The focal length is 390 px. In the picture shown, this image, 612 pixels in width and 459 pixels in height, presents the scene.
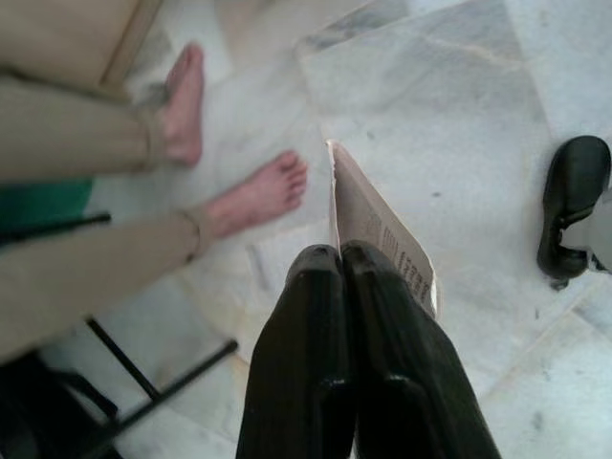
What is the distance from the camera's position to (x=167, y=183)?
83.0 centimetres

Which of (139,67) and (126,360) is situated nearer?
(126,360)

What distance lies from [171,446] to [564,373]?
77.7 centimetres

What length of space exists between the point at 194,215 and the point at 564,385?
2.037 ft

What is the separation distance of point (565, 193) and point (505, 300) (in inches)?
6.92

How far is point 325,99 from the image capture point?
2.218ft

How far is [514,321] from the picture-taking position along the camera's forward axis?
569mm

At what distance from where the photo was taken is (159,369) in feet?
2.792

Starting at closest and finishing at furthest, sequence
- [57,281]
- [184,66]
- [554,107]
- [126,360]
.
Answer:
[57,281]
[554,107]
[126,360]
[184,66]

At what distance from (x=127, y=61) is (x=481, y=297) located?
2.692ft

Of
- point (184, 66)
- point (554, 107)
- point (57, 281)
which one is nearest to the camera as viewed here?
point (57, 281)

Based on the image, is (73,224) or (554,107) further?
(73,224)

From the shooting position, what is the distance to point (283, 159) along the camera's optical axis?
695mm

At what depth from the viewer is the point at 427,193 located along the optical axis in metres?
0.612

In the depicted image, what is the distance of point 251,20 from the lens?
733mm

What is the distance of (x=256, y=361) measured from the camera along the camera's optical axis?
0.214ft

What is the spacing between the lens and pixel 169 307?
33.08 inches

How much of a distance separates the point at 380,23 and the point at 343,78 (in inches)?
4.18

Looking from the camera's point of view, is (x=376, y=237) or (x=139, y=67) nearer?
(x=376, y=237)

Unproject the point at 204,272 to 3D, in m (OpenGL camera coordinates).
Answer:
(-0.215, -0.085, -0.798)

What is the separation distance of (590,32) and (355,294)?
662 millimetres

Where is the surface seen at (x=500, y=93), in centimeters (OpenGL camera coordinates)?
(29.2, 20.8, -56.8)

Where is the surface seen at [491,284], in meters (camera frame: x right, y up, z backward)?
(0.283, -0.082, -0.582)
